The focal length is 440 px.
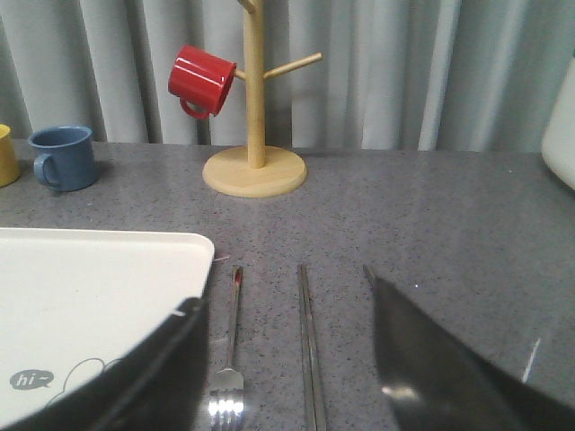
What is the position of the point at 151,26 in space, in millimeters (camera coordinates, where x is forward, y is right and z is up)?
(663, -198, 266)

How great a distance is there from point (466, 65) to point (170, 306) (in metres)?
0.549

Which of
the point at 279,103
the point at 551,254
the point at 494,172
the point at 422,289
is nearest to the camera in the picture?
the point at 422,289

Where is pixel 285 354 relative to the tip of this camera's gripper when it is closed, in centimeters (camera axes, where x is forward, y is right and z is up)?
(24.5, -0.3, -8.9)

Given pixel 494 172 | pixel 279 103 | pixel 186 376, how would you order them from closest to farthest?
pixel 186 376
pixel 494 172
pixel 279 103

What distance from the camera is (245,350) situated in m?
0.364

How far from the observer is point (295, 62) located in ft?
1.825

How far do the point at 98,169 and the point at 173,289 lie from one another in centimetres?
30.3

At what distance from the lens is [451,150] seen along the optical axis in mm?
722

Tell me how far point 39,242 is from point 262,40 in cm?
34.9

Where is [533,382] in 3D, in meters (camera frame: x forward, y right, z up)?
(0.340, 0.189, -0.135)

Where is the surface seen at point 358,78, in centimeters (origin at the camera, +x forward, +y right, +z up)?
(68.2, 11.3, 19.5)

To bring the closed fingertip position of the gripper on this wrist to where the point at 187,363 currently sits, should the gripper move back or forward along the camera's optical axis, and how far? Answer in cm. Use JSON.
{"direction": "back", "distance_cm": 2.2}

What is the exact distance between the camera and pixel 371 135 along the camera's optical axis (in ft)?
2.330

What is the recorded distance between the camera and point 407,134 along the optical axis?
721 millimetres

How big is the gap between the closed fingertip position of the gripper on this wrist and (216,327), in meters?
0.286

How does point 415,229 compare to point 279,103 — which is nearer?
point 415,229

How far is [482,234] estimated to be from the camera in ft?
1.675

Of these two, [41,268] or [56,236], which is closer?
[41,268]

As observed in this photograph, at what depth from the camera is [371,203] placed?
56.9cm

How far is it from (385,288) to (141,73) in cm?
69.5

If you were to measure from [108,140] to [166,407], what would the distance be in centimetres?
72.6

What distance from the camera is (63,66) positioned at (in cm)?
70.0

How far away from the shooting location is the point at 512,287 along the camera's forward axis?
0.433 m

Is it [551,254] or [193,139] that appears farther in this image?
[193,139]

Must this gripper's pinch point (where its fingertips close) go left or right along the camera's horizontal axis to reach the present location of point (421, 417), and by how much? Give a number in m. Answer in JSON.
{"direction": "right", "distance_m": 0.023}

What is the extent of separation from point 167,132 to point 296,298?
17.30 inches
